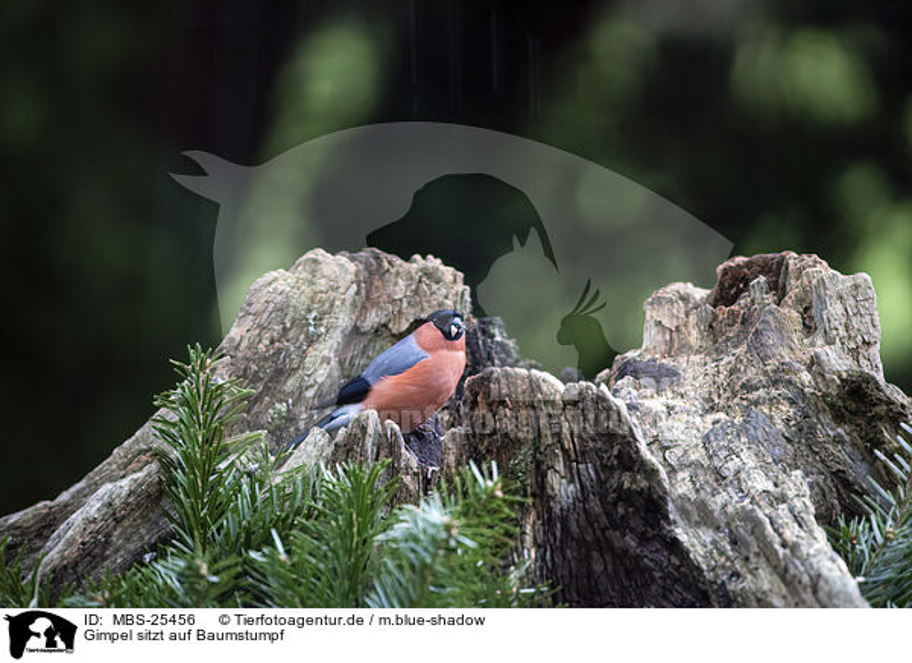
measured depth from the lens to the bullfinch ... 661 mm.
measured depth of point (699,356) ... 712 mm.
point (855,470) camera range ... 620 mm.
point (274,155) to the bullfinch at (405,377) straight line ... 172 mm.
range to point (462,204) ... 659 mm.
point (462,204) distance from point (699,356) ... 208 mm.
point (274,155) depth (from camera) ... 655 mm.
